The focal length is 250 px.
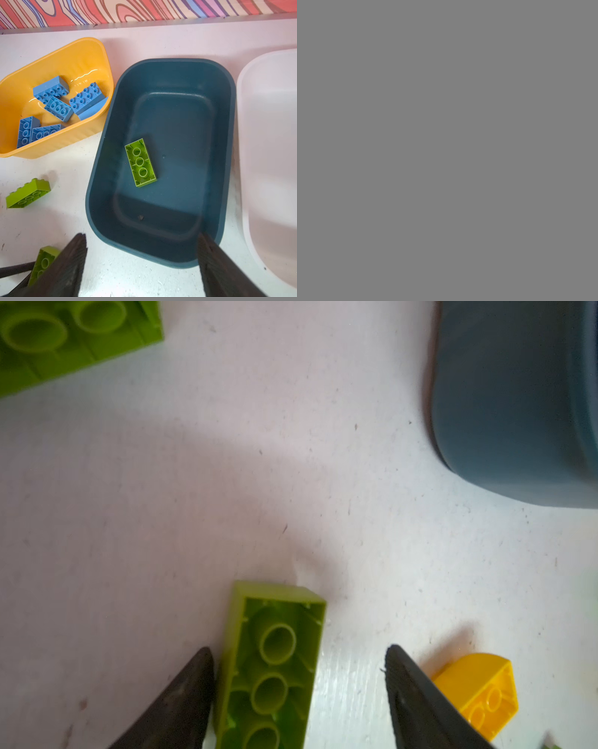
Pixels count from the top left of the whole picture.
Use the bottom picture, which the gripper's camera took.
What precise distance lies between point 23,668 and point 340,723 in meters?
0.127

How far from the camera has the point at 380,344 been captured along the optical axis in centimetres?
12.3

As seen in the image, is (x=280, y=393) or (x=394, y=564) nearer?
(x=280, y=393)

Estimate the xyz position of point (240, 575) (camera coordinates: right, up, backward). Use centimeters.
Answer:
(-2.4, -1.9, -10.2)

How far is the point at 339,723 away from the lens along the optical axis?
0.126m

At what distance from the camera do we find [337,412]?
0.115 meters

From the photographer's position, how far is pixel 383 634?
13.4cm

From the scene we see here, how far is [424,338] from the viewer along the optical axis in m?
0.135

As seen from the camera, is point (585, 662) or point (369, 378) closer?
point (369, 378)

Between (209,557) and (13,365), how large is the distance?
2.90 inches

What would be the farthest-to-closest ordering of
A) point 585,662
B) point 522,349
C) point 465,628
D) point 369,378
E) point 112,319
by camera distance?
1. point 585,662
2. point 465,628
3. point 369,378
4. point 522,349
5. point 112,319

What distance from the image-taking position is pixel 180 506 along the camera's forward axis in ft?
0.301

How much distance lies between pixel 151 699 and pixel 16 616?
0.160 ft

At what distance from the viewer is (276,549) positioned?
107 mm

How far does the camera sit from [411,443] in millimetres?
135

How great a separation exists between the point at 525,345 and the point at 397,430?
0.052 meters

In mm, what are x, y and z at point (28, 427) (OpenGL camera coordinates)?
(-81, 27, -74)
